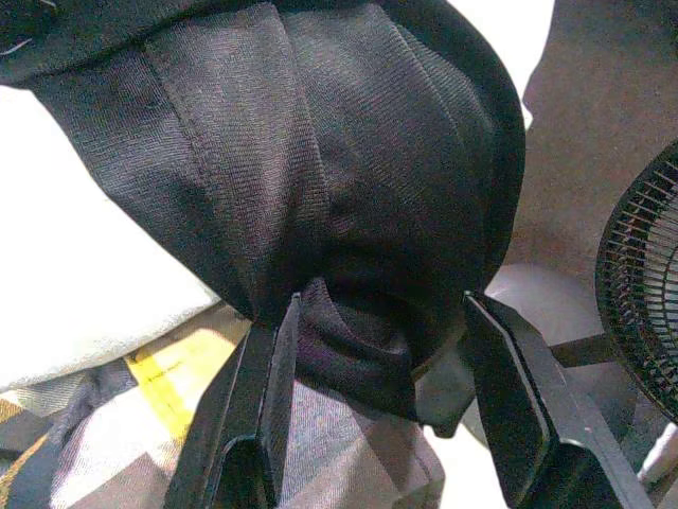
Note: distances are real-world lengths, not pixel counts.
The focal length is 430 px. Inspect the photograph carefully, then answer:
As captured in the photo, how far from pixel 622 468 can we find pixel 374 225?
0.072 metres

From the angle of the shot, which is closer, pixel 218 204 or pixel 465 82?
pixel 218 204

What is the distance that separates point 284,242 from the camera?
99 millimetres

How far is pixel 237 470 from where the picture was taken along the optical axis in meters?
0.069

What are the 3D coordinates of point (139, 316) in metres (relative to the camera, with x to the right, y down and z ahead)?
(-0.049, 0.016, 0.101)

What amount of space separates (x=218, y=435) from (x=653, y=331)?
429 millimetres

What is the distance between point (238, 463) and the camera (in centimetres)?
6.9

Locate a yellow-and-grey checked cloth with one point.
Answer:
[140,450]

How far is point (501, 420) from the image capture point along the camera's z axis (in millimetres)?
85

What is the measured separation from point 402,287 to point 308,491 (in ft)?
0.206

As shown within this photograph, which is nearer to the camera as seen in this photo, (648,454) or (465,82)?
(465,82)

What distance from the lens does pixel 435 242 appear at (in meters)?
0.122

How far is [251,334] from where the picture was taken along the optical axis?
0.091 m

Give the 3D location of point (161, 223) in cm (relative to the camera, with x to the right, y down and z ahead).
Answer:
(-4.0, -0.6, 9.4)

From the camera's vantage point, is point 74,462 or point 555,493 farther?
point 74,462

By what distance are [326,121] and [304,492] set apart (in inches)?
3.91

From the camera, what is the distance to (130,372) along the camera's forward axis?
0.113 m

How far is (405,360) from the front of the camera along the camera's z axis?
4.95 inches
